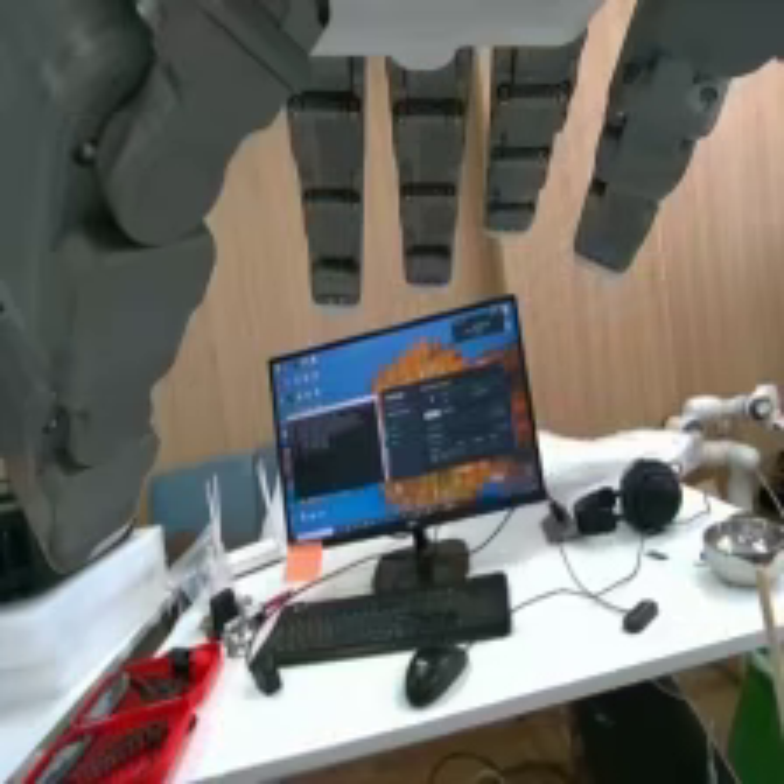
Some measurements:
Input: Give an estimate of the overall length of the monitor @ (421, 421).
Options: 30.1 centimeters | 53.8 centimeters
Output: 53.8 centimeters
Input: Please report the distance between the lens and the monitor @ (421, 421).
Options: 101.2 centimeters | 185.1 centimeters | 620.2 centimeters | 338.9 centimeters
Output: 101.2 centimeters
